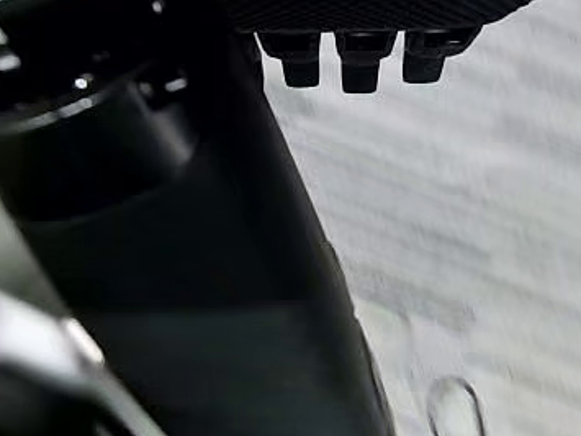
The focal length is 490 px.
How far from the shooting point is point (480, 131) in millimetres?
623

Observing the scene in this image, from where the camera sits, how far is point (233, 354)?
0.264 feet

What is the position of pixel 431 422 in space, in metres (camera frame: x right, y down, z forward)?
(0.191, 0.274, 0.671)

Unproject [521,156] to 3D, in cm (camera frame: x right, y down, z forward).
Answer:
(30.4, -8.1, 62.2)

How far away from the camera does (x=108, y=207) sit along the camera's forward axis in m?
0.061

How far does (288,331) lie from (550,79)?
2.173 feet

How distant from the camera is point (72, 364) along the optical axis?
0.135 m

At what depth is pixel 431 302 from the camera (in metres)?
0.649

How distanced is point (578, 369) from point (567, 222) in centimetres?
20.0

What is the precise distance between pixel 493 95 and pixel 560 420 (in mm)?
445

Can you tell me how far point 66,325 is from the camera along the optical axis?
139mm

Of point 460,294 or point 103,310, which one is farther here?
point 460,294

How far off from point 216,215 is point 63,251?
0.019 m

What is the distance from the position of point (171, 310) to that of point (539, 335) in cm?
68.6

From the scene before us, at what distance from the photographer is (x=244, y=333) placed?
78mm

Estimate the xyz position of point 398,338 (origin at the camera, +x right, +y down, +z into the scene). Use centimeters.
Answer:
(14.5, 15.9, 65.7)

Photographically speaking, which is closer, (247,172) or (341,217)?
(247,172)

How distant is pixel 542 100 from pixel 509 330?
0.307m

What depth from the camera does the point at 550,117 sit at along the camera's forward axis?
0.616m

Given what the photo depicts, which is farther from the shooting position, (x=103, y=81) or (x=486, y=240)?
(x=486, y=240)

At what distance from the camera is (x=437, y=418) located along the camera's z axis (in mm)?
671

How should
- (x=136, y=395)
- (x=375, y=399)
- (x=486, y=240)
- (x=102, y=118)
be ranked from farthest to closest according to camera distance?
1. (x=486, y=240)
2. (x=375, y=399)
3. (x=136, y=395)
4. (x=102, y=118)

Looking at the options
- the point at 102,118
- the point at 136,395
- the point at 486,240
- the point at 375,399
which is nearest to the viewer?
the point at 102,118
